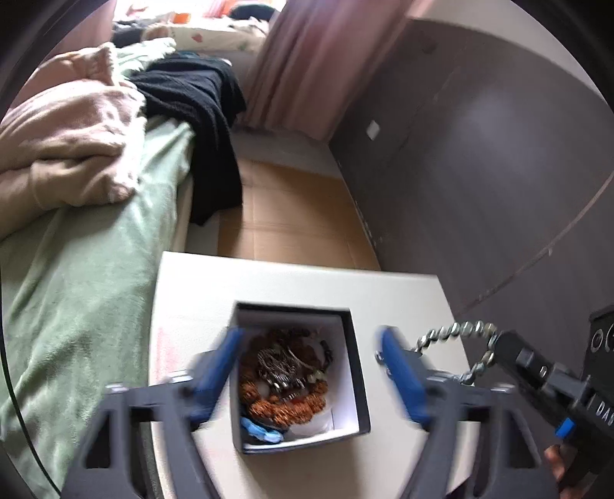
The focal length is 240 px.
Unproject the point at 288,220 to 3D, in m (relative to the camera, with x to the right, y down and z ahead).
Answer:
(-0.085, -0.191, 0.968)

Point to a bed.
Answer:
(85, 269)

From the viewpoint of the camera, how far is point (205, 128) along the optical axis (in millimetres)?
442

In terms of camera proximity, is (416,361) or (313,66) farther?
(313,66)

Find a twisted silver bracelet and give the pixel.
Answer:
(457,332)

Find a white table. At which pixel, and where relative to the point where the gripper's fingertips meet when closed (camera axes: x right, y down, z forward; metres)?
[292, 284], offset (-0.019, -0.014, 0.140)

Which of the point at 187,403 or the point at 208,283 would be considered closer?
the point at 187,403

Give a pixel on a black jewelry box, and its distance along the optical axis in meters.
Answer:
(355, 369), 0.183 meters

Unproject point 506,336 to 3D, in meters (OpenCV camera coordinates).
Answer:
(0.114, 0.040, 0.097)

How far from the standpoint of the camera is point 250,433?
138 mm

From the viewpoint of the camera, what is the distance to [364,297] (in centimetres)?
30.3

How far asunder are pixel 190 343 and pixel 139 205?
19.7 cm

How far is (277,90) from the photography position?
41.93 inches

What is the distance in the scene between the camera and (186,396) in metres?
0.06

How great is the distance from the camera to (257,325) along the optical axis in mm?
204

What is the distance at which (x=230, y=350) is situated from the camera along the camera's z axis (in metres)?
0.09

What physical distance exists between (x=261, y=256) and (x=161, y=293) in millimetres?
622

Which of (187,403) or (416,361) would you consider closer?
(187,403)

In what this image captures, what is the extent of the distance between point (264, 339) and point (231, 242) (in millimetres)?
661

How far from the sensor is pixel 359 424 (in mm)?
162
